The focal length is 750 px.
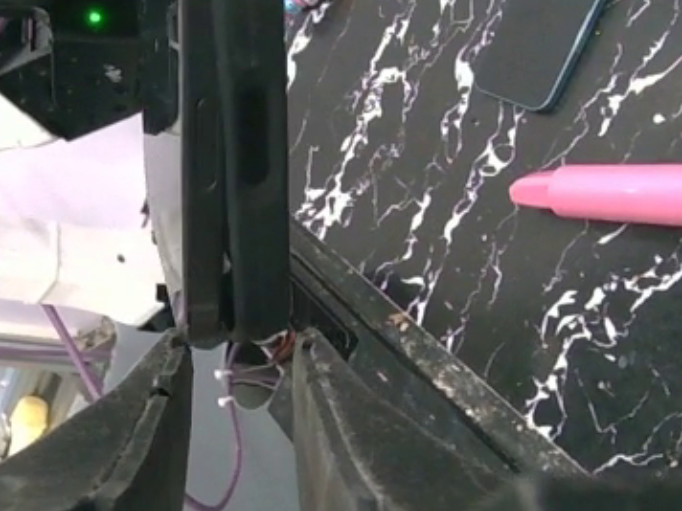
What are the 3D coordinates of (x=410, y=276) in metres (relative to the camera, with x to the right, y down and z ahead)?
(0.051, 0.016, 0.578)

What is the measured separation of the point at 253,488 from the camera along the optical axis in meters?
0.671

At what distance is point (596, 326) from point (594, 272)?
0.032 m

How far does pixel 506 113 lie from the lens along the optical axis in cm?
53.8

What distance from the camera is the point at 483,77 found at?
0.555 meters

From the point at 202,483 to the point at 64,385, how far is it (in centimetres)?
38.1

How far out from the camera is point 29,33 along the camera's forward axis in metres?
0.294

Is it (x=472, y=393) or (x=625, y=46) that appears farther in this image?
(x=472, y=393)

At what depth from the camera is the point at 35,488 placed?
70 millimetres

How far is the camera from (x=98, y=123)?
1.088 ft

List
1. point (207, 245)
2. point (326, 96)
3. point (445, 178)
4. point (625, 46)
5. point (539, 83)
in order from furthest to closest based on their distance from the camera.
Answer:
1. point (326, 96)
2. point (445, 178)
3. point (539, 83)
4. point (625, 46)
5. point (207, 245)

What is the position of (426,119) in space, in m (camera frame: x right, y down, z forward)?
(0.065, -0.106, 0.594)

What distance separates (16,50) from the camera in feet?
0.978

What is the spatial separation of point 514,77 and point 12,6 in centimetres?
35.9

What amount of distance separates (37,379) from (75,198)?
1.099 ft

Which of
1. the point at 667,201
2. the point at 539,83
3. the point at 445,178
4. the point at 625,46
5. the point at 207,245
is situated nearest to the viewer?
the point at 207,245

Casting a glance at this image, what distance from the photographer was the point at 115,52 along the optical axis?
29.1 centimetres

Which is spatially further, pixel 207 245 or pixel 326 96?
pixel 326 96

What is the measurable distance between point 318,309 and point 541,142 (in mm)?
233

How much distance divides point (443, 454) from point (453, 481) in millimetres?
10

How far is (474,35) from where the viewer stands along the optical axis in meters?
0.573

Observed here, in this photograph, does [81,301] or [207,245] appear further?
[81,301]

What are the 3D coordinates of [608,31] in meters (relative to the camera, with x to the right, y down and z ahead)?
(0.167, -0.142, 0.493)
